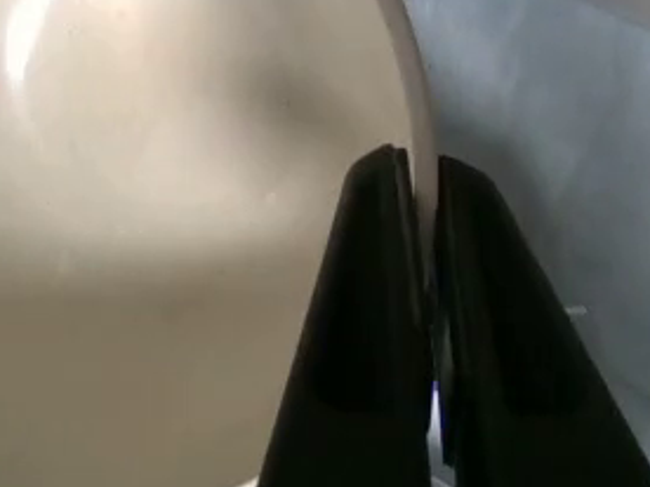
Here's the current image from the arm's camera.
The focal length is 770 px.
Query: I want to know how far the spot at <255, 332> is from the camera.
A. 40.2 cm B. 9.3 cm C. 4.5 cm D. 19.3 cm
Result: D. 19.3 cm
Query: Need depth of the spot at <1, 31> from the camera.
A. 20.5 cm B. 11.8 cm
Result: A. 20.5 cm
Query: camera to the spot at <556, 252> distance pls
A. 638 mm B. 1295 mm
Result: A. 638 mm
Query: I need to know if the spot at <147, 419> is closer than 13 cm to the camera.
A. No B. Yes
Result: A. No
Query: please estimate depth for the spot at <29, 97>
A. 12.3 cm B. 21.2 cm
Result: B. 21.2 cm
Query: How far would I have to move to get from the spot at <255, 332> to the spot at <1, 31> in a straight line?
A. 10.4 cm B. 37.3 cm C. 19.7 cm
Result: A. 10.4 cm
